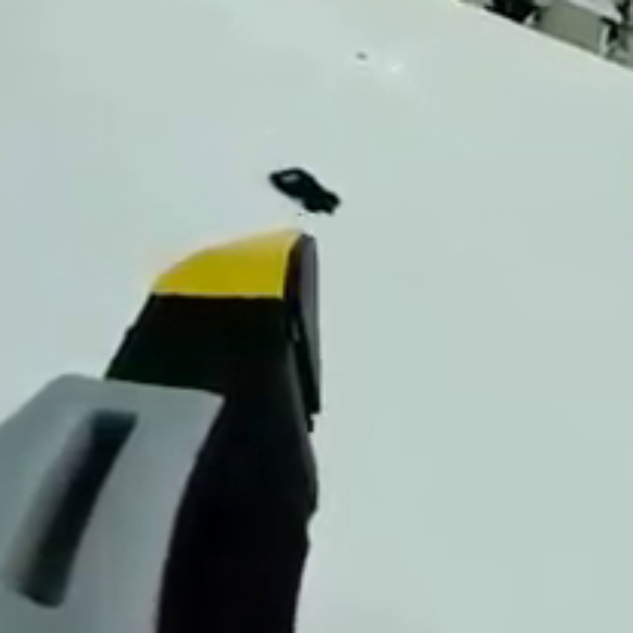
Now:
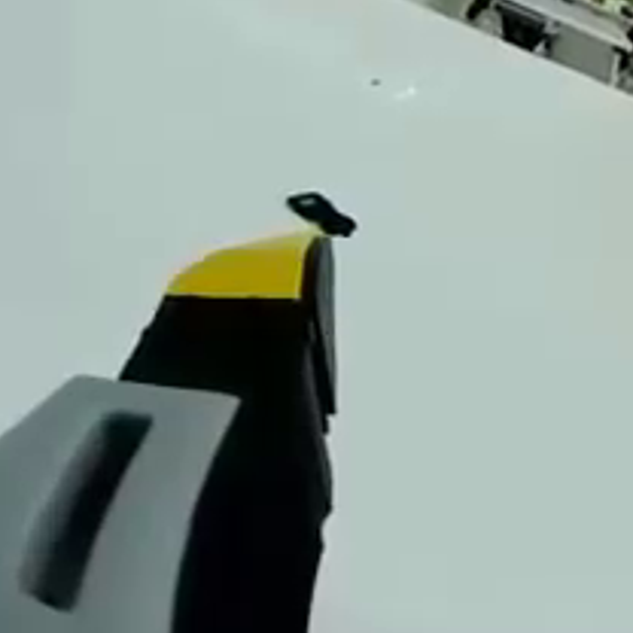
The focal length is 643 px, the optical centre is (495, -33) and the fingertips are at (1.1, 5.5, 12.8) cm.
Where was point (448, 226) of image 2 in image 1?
[438, 205]
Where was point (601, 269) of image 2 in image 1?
[596, 248]
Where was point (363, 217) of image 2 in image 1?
[347, 193]
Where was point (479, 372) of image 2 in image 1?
[471, 359]
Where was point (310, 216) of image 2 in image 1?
[293, 193]
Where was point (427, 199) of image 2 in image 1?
[416, 177]
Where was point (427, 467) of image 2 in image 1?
[418, 459]
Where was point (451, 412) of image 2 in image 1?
[443, 401]
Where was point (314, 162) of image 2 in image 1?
[298, 140]
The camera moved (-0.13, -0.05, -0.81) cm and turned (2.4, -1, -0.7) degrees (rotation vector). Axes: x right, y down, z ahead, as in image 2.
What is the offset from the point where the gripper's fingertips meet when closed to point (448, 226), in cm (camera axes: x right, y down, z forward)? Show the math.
In image 1: (438, 205)
Lens distortion: too large to triangulate
Depth by eye ≈ 31.8 cm
Right of the camera ≈ -2.4 cm
Down from the camera ≈ 13.7 cm
Offset = (right, down, depth) - fingertips = (-2.4, 13.7, 31.8) - (1.1, 5.5, 12.8) = (-3.5, 8.2, 19.0) cm
If I closed now, would that point be between the fingertips? no
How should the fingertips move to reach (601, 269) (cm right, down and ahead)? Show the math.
In image 1: (596, 248)
Lens distortion: too large to triangulate
Depth by eye ≈ 33.2 cm
Right of the camera ≈ 6.0 cm
Down from the camera ≈ 17.2 cm
Offset = (right, down, depth) - fingertips = (6.0, 17.2, 33.2) - (1.1, 5.5, 12.8) = (4.9, 11.7, 20.4) cm
If I closed now, would that point be between the fingertips? no
